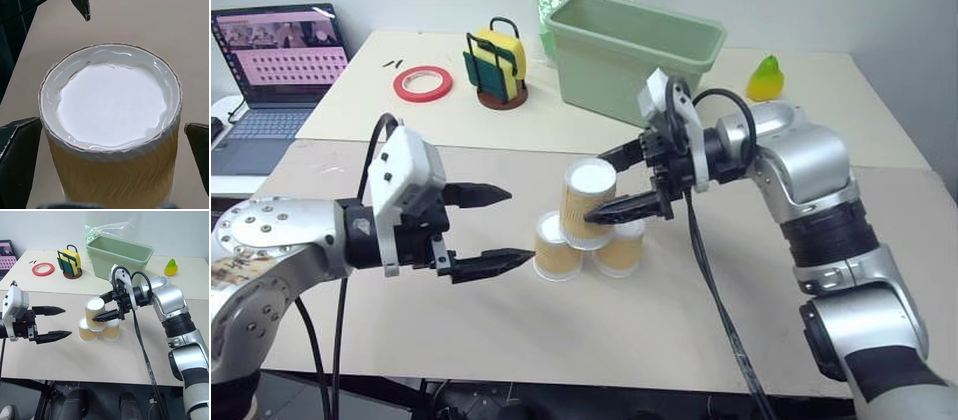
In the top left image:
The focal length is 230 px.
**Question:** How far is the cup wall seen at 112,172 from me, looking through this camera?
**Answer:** roughly 7.5 cm

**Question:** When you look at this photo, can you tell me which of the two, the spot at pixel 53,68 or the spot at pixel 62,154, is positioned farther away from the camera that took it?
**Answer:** the spot at pixel 53,68

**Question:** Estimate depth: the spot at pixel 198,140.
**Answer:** roughly 8.8 cm

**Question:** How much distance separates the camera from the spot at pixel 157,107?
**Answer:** roughly 8.5 cm

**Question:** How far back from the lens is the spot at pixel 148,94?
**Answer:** roughly 8.9 cm

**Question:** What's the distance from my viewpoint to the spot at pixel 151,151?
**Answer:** roughly 7.5 cm

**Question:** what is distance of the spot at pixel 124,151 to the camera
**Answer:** roughly 7.2 cm

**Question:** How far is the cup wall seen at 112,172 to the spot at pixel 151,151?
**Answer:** roughly 1.5 cm

